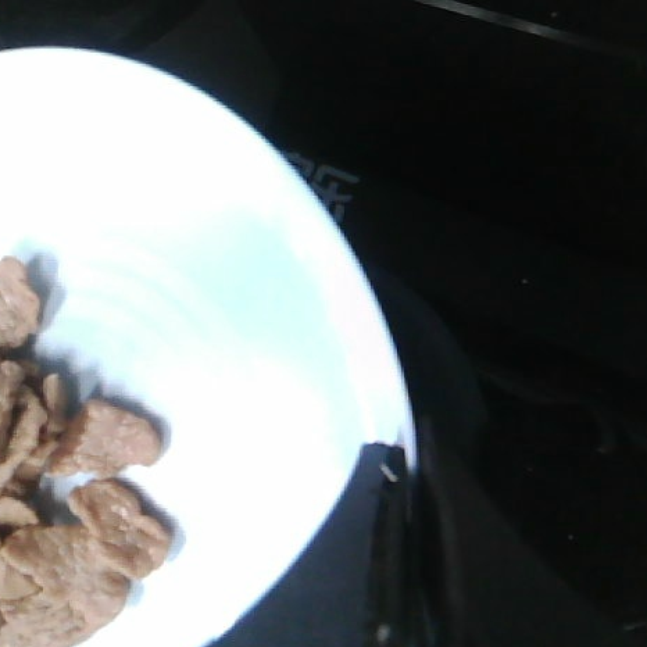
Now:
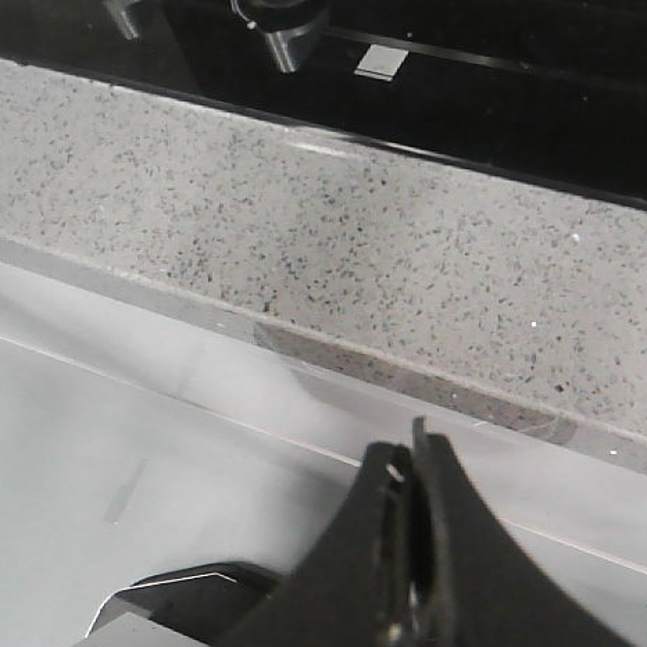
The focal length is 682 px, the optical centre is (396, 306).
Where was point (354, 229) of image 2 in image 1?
out of view
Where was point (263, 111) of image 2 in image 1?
out of view
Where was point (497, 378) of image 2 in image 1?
out of view
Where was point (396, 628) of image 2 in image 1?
on the gripper
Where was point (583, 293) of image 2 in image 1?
out of view
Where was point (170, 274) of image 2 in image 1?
out of view
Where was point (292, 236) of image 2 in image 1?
out of view
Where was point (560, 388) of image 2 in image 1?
out of view
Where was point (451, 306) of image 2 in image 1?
out of view
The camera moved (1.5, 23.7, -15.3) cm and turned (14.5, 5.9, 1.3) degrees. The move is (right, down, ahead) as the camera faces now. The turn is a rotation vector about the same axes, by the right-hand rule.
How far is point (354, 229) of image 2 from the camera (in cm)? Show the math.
In image 1: out of view, so can't triangulate
Depth by eye ≈ 27.0 cm
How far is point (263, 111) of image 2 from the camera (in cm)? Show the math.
In image 1: out of view, so can't triangulate
Depth by eye ≈ 29.7 cm
